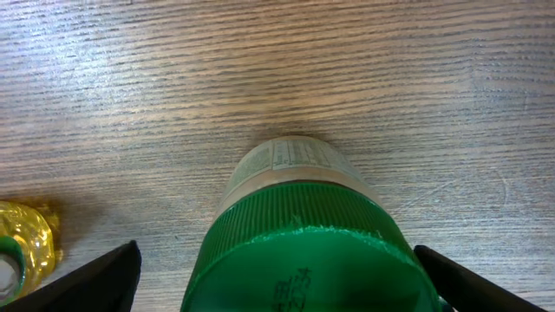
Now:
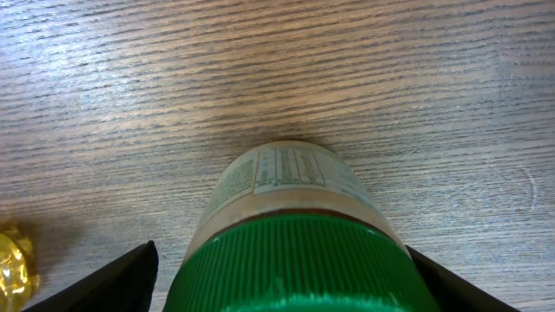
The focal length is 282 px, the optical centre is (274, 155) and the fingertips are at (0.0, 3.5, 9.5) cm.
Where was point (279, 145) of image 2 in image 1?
[290, 138]
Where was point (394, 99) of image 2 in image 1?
[384, 103]
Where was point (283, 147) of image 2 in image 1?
[293, 139]
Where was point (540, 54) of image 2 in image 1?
[508, 70]
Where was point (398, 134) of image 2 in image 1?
[387, 135]
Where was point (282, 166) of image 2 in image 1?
[294, 152]
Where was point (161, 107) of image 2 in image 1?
[183, 103]
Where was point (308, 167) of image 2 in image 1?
[315, 154]
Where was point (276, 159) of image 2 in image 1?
[288, 147]
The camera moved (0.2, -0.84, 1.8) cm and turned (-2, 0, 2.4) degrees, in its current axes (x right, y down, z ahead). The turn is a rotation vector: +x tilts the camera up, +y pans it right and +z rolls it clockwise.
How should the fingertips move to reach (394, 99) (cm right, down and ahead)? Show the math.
Match in image 1: (384, 103)
Lens distortion: small
Corrected for the turn = (384, 103) rotated by (2, 0, -2.4) degrees = (382, 88)
Shift in x = 382 - 394 = -12 px
Pixels from centre = 382 - 274 = 108 px
Depth = (focal length * move right - pixels from centre * move ahead) / shift = (282 * 0.2 - 108 * 1.8) / (-12) = (56.4 - 194.4) / (-12) = -138 / (-12) = 11.5 cm
Right of the camera = (x - centre x) * depth / focal length = (394 - 274) * 11.5 / 282 = 4.9 cm
Down from the camera = (y - centre y) * depth / focal length = (99 - 155) * 11.5 / 282 = -2.3 cm
From the fingertips = (right, down, depth) - fingertips = (4.9, -2.3, 11.5) - (0.0, 3.5, 9.5) = (4.9, -5.8, 2.0) cm
Between the fingers? no
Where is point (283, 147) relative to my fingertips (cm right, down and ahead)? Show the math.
Match in image 1: (293, 139)
Lens distortion: small, but the point shifts too little to triangulate reliably
Depth by eye ~ 11.1 cm
Right of the camera = (x - centre x) * depth / focal length = (283 - 274) * 11.1 / 282 = 0.4 cm
Down from the camera = (y - centre y) * depth / focal length = (147 - 155) * 11.1 / 282 = -0.3 cm
From the fingertips = (right, down, depth) - fingertips = (0.4, -0.3, 11.1) - (0.0, 3.5, 9.5) = (0.4, -3.8, 1.6) cm
Between the fingers? no
